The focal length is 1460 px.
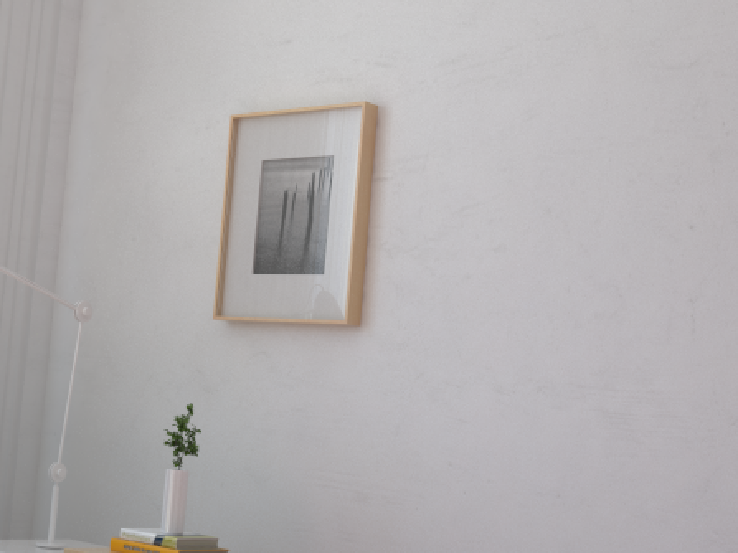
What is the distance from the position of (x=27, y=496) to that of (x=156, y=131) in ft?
3.58

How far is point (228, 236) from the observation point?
145 inches

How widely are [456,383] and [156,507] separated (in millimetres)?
976

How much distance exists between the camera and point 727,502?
9.40ft

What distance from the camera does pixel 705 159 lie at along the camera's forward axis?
2983 millimetres

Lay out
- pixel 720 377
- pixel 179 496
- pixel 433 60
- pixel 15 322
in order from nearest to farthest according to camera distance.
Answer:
pixel 720 377, pixel 179 496, pixel 433 60, pixel 15 322

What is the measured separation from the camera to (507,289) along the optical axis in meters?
3.22

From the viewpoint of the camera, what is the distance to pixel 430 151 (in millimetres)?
3389

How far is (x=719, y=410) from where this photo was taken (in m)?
2.90

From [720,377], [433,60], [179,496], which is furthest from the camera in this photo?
[433,60]

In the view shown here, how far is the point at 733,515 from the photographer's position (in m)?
2.86

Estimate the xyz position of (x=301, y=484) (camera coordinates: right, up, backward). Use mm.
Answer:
(-162, -497, -3494)

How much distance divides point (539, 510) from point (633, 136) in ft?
2.61

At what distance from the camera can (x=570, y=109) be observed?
10.4 feet

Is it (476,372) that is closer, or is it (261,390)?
(476,372)

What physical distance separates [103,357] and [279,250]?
71 centimetres

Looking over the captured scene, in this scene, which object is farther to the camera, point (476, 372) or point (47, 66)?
point (47, 66)

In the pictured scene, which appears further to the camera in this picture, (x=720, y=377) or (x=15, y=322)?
(x=15, y=322)

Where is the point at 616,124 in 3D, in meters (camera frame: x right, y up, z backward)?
(0.50, 0.31, -3.11)

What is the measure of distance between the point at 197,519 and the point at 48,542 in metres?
0.39

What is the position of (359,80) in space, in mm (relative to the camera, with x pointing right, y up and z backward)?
(-26, 470, -3543)

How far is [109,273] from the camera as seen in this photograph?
3999 mm

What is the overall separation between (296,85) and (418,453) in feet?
3.24
